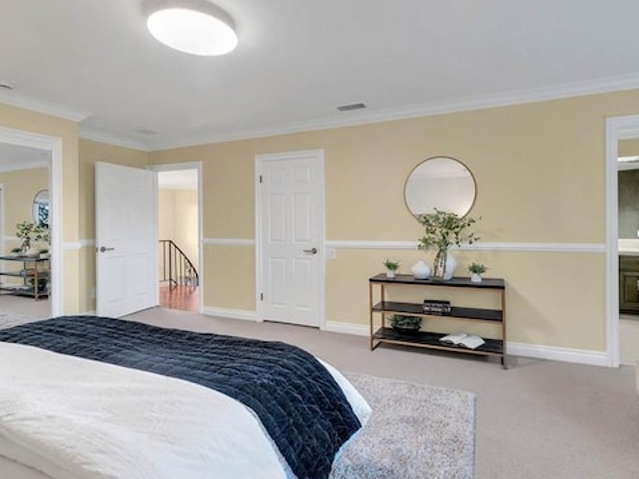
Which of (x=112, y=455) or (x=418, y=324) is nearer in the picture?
(x=112, y=455)

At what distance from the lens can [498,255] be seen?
3.43 meters

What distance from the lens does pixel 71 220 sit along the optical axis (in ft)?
12.8

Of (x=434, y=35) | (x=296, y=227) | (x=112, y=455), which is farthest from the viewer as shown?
(x=296, y=227)

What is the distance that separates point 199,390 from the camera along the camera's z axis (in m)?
1.24

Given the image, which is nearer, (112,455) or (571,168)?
(112,455)

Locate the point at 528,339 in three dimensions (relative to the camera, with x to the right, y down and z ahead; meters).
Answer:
(1.96, 0.93, 3.32)

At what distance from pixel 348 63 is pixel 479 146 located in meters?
1.61

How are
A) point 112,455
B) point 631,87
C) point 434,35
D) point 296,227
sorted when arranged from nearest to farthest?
point 112,455 → point 434,35 → point 631,87 → point 296,227

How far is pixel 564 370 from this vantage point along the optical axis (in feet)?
9.87

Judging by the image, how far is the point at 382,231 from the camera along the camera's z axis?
3965mm

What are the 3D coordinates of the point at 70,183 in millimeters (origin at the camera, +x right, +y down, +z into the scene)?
(-2578, -593, 3892)

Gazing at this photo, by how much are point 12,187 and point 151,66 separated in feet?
12.8

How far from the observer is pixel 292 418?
1372 mm

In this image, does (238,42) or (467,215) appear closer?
(238,42)

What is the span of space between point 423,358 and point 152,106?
3619 millimetres

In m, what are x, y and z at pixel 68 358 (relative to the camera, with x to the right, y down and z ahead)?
(-1.03, 0.48, 1.58)

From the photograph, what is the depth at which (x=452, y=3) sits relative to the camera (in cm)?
190

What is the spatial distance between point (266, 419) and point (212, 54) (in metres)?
2.11

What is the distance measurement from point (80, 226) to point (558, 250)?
212 inches

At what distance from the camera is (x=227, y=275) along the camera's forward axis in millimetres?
4976

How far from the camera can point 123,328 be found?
2036mm

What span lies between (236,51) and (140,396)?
225 cm
